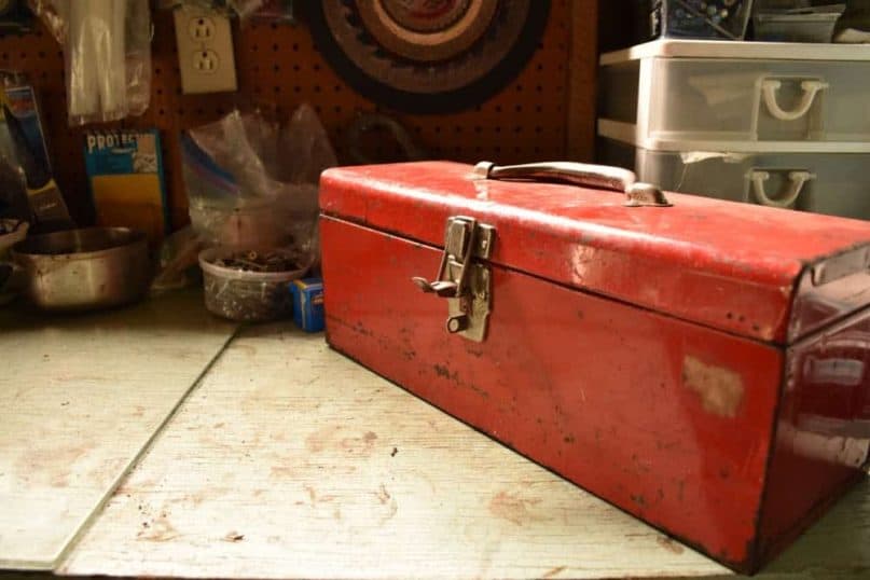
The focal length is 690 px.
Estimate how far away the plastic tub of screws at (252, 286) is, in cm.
89.9
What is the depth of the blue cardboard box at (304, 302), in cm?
87.4
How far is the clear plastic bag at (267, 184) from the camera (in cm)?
101.5
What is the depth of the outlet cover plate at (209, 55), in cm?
102.5
